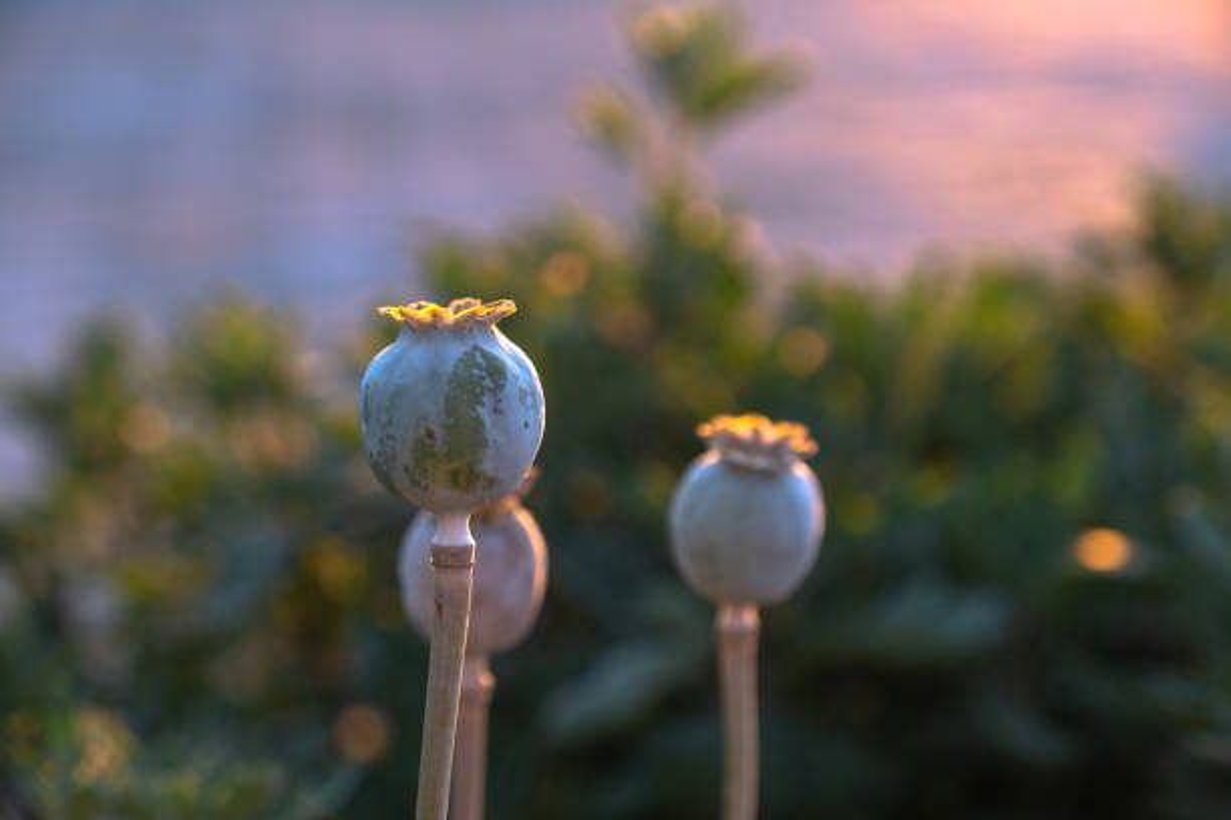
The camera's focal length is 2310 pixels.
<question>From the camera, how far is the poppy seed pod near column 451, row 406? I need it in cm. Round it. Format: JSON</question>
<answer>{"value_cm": 51}</answer>
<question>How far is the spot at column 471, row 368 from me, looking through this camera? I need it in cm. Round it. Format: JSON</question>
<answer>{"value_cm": 51}</answer>
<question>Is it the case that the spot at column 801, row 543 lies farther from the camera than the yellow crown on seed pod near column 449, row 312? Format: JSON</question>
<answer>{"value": true}</answer>
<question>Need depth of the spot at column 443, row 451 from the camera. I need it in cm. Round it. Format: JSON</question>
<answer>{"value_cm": 51}</answer>
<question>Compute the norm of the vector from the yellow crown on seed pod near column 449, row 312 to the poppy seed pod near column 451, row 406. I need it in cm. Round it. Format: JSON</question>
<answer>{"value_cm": 2}</answer>
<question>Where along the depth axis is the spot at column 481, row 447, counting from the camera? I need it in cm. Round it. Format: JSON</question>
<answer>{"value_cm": 51}</answer>
